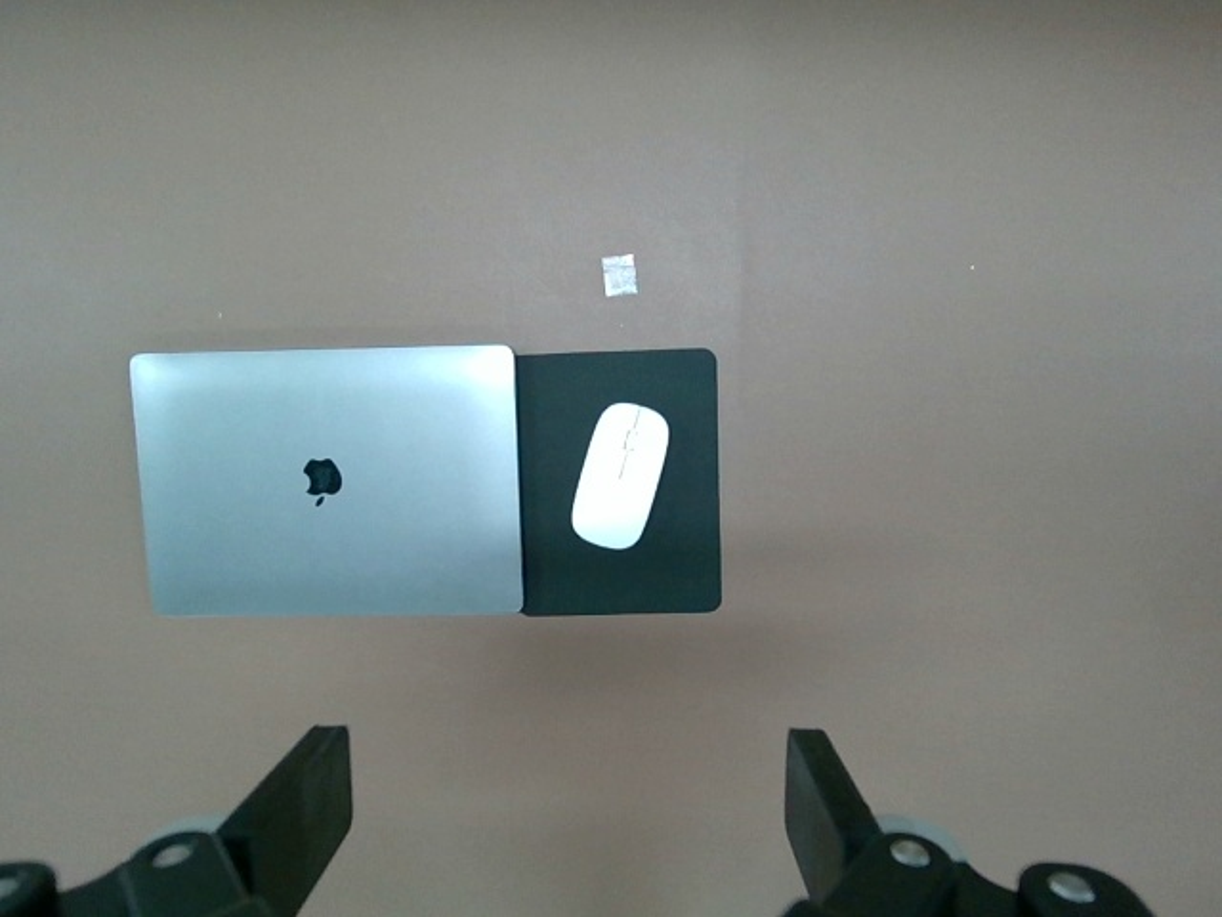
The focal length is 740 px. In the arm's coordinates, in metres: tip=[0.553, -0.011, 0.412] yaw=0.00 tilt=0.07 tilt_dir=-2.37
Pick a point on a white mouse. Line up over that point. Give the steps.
White mouse: at (625, 457)
Going straight down, the gripper lands at: (630, 473)
Gap right in the picture ≈ -0.004 m
Gap up in the picture ≈ 0.012 m
Picture right, in the arm's axes = (cos(yaw), sin(yaw)) = (cos(0.00), sin(0.00)) = (1.000, 0.000)
Picture up, in the arm's axes = (-sin(yaw), cos(yaw)) = (0.000, 1.000)
Move = gap right × picture right + gap up × picture up = -0.004 × (1.000, 0.000) + 0.012 × (0.000, 1.000) = (-0.004, 0.012) m
New position = tip + move = (0.553, -0.011) + (-0.004, 0.012) = (0.549, 0.001) m
Length of the move = √((-0.004)² + 0.012²) = 0.013 m
Lined up already (within 0.02 m)? 0.013 < 0.02, so yes
